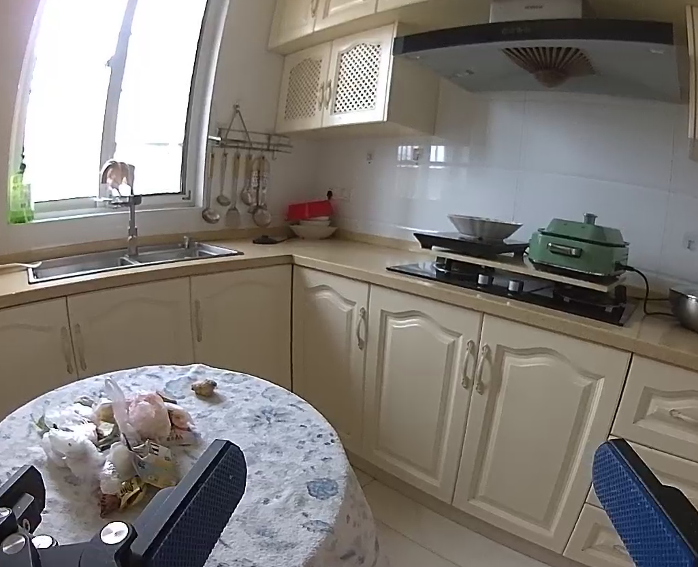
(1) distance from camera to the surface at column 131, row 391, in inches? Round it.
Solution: 25 in
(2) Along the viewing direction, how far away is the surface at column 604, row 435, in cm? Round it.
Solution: 84 cm
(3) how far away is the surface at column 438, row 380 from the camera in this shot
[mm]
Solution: 1192 mm
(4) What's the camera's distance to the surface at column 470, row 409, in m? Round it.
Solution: 1.12 m
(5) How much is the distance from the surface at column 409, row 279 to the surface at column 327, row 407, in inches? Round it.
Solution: 25 in
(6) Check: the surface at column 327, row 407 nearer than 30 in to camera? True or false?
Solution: False
